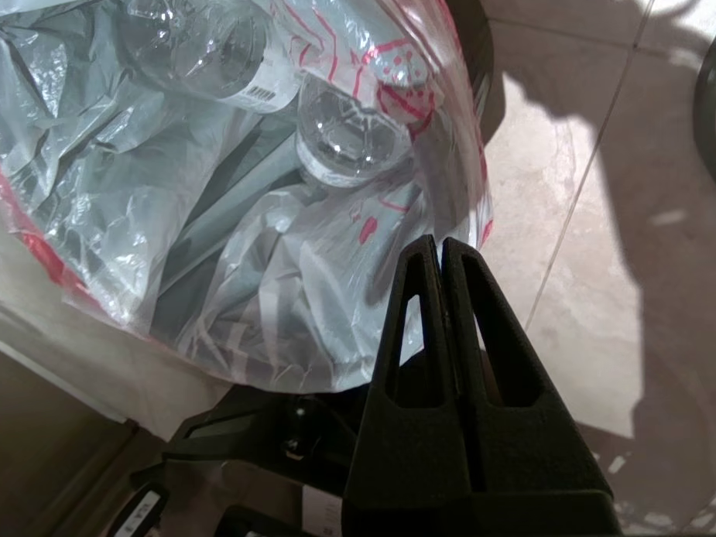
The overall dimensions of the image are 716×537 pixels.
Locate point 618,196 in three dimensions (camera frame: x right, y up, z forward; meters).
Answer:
(0.239, 0.067, 0.434)

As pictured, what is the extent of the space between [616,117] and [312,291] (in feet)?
1.004

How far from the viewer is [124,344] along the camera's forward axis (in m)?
0.863

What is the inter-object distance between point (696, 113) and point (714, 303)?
199 millimetres

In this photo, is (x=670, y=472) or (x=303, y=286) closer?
(x=303, y=286)

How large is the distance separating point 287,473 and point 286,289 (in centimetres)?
22.4

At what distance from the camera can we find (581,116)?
406mm

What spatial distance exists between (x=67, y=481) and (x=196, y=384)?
0.318 meters

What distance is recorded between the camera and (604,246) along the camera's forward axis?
46.8 cm

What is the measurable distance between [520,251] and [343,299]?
1.029ft

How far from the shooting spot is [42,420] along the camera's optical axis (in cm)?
97.1

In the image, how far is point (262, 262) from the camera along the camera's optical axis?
29.6cm

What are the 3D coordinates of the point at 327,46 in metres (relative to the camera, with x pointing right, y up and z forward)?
(-0.011, 0.082, 0.184)

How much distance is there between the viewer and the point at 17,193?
245 mm

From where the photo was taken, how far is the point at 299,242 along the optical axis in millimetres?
279

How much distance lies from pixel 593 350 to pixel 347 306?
0.408 meters

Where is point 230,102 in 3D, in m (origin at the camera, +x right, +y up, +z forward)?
(-0.071, 0.093, 0.285)

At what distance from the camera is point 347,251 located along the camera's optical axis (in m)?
0.252

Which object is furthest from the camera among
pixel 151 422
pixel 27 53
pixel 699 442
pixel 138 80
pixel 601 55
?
pixel 151 422

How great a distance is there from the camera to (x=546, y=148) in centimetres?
43.4

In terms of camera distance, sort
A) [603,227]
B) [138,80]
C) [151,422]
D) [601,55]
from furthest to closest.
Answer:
[151,422], [603,227], [601,55], [138,80]

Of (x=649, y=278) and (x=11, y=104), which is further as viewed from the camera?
(x=649, y=278)

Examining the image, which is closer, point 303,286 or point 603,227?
point 303,286
